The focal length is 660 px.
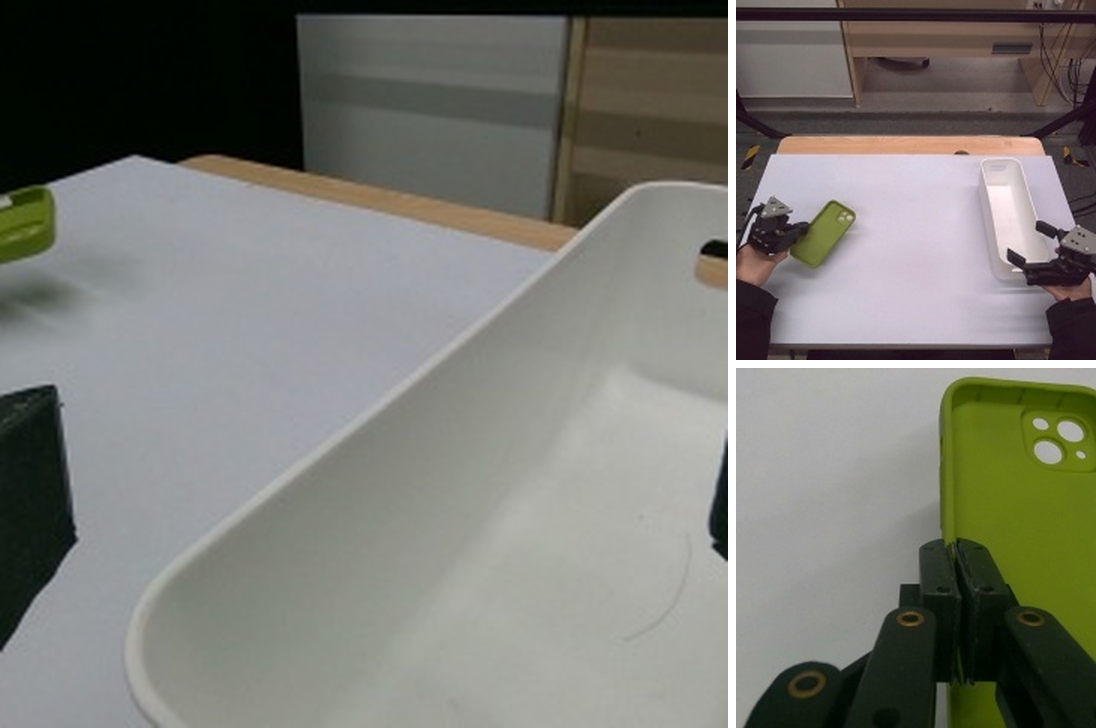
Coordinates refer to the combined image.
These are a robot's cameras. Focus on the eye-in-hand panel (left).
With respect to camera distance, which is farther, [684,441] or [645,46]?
[645,46]

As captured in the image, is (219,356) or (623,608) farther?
(219,356)

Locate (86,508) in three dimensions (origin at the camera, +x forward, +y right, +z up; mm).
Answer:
(265, -114, -59)

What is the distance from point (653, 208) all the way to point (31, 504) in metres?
0.27

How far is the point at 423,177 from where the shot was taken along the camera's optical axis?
1.74 m

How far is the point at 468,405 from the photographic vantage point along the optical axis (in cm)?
19.9

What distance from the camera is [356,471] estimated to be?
0.521ft

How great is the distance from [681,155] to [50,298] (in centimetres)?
133.5

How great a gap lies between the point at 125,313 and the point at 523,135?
1324mm

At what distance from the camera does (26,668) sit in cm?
20.4

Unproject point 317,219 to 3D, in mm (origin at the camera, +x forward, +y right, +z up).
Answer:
(529, -38, 116)

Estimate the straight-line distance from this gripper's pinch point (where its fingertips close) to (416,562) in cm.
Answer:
10.8

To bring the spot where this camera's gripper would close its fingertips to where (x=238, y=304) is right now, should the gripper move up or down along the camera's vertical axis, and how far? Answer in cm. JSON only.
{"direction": "up", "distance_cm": 4.4}

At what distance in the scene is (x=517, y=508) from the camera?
9.98 inches

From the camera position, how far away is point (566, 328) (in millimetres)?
250

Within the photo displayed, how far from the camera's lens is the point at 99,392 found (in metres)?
0.34

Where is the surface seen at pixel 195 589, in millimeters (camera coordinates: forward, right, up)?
(125, -33, -44)

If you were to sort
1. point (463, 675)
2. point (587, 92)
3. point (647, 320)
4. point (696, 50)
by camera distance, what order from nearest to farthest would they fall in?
point (463, 675), point (647, 320), point (696, 50), point (587, 92)

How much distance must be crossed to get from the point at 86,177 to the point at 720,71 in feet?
3.90

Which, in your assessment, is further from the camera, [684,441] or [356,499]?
[684,441]

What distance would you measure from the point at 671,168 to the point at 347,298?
1.24 m

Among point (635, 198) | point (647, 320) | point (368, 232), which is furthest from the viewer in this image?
point (368, 232)

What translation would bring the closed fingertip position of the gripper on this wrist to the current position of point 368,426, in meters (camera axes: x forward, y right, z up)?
(0.045, -0.002, -0.008)

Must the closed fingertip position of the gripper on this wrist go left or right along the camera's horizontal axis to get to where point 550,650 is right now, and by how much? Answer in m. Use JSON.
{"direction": "right", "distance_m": 0.054}

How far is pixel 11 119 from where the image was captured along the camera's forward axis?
1106 mm

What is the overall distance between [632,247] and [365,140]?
1.61m

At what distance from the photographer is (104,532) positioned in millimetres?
253
